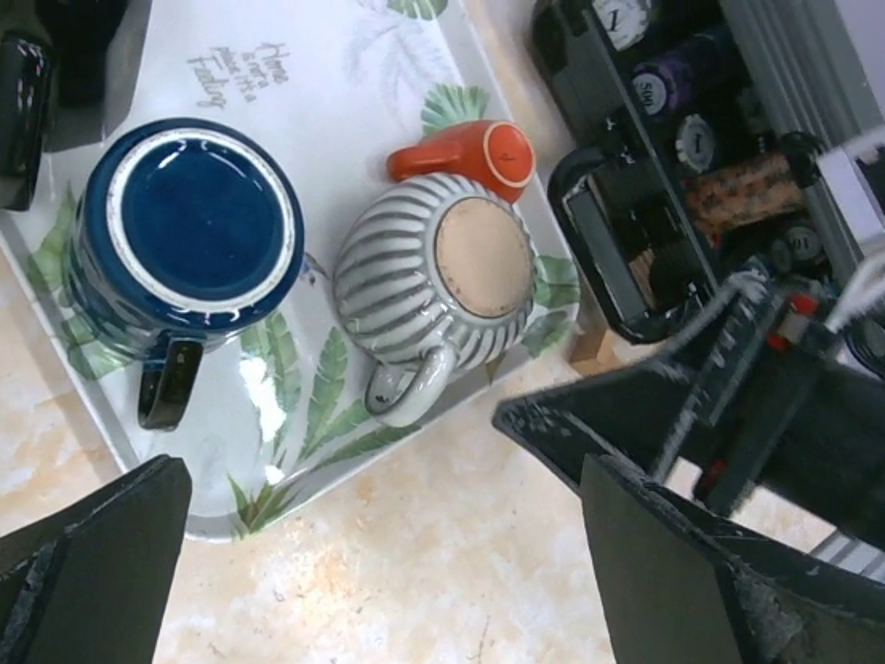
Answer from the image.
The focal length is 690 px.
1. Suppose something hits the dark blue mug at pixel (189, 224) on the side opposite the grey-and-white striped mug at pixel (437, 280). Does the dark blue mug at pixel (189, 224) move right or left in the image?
Right.
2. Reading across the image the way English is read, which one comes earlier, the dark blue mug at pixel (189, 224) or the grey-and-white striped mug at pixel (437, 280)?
The dark blue mug.
